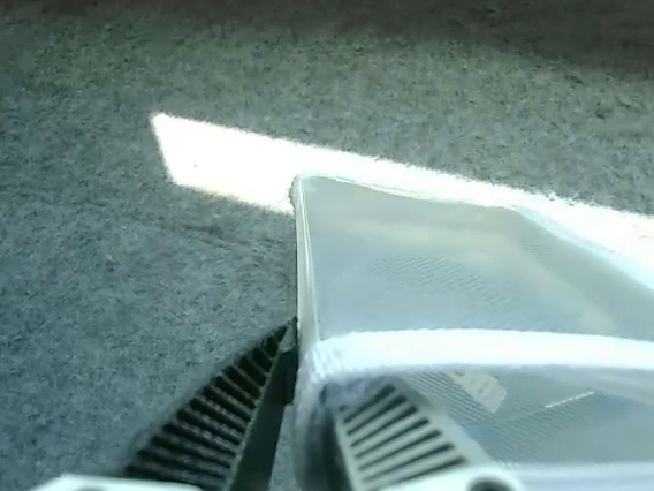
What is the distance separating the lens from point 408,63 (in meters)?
0.391

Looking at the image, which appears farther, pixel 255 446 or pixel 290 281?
pixel 290 281

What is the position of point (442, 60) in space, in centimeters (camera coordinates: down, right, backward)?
(-13.8, 8.6, -39.3)

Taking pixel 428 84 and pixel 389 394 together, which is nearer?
pixel 389 394

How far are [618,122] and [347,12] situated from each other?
0.217 m

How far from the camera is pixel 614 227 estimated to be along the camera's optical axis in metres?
0.335

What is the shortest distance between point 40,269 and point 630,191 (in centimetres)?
37.7

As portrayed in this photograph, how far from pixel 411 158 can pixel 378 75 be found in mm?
75

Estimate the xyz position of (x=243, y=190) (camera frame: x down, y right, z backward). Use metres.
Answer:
(-0.036, -0.055, -0.340)

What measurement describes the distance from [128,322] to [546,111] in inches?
12.35

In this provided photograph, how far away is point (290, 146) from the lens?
35.7cm

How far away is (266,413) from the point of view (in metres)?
0.102

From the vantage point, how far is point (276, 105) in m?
0.372

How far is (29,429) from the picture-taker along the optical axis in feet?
0.892

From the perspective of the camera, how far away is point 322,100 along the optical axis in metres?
0.375

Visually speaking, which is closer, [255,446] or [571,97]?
[255,446]

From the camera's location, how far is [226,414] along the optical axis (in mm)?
96

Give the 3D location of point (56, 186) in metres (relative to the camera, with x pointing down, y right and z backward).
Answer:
(-0.039, -0.176, -0.337)

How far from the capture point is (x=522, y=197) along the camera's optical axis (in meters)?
0.343

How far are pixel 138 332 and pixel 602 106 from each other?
34.9 centimetres

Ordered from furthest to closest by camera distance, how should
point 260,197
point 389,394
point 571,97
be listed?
point 571,97 > point 260,197 > point 389,394

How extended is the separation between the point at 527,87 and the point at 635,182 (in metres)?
0.100

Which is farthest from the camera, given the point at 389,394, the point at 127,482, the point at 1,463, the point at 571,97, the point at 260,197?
the point at 571,97
